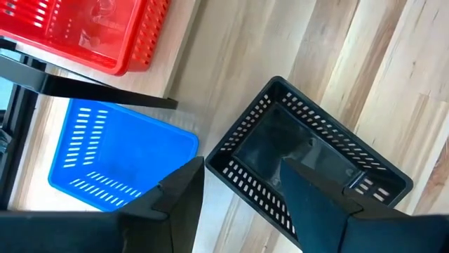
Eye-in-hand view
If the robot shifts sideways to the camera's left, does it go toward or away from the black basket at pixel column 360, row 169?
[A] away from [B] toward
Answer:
A
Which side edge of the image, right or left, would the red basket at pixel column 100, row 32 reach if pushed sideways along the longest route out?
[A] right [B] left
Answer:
A
